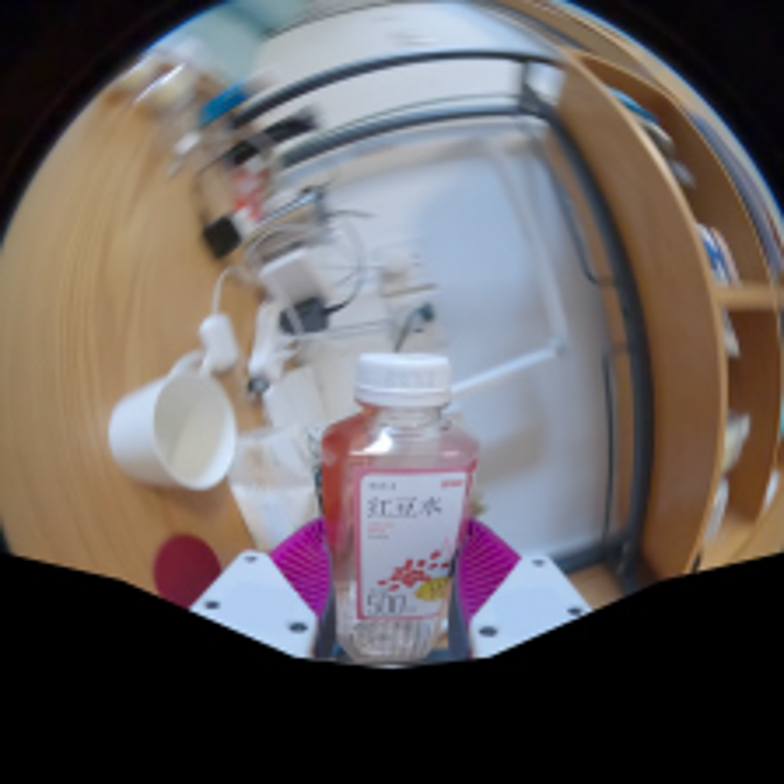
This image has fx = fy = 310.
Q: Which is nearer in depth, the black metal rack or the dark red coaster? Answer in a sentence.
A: Between the black metal rack and the dark red coaster, the one more in the foreground is the dark red coaster.
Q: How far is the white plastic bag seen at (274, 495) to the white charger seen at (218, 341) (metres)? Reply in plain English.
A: Straight-line distance, the white plastic bag seen at (274, 495) to the white charger seen at (218, 341): 0.168m.
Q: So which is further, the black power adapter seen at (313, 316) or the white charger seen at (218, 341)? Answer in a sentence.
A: Between the black power adapter seen at (313, 316) and the white charger seen at (218, 341), the greater distance from the camera belongs to the black power adapter.
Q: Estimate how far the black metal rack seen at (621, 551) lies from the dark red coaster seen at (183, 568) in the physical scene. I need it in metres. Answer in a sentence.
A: Taking depth into account, the dark red coaster seen at (183, 568) and the black metal rack seen at (621, 551) are 0.591m apart.
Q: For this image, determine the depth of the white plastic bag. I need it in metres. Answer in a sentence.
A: From the look of it, the white plastic bag is 0.283m from the camera.
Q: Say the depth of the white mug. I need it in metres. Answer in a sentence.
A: The white mug sits 0.198m from the camera.
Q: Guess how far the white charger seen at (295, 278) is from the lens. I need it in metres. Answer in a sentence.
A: From where the picture was taken, the white charger seen at (295, 278) is about 0.354m away.
